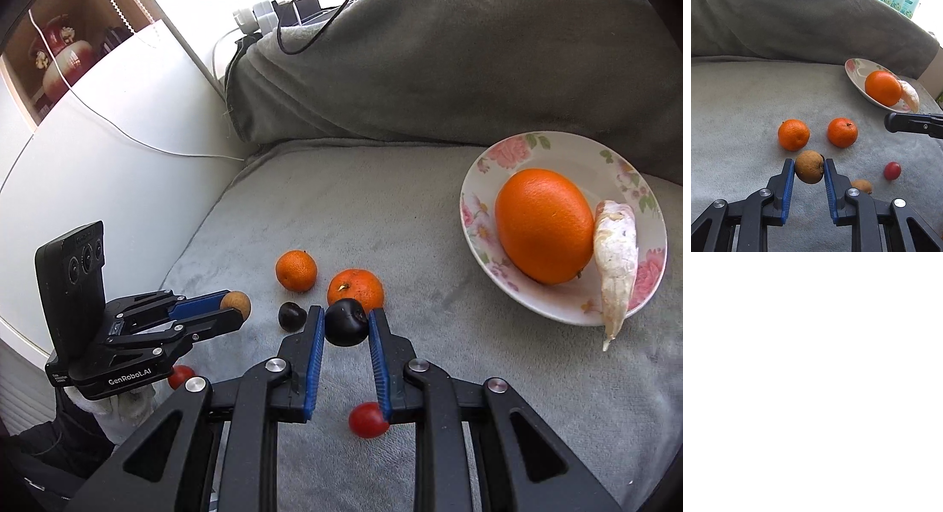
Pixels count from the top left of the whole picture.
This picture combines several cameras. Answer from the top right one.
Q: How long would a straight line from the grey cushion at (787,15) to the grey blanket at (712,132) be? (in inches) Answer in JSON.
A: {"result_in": 9.0}
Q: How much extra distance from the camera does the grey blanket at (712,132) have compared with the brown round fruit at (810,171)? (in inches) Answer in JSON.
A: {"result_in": 2.0}
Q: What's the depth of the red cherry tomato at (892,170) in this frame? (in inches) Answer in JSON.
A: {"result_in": 7.0}
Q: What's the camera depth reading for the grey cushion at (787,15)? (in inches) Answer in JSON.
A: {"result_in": 8.6}
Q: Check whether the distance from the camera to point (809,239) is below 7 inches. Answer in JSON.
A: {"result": true}
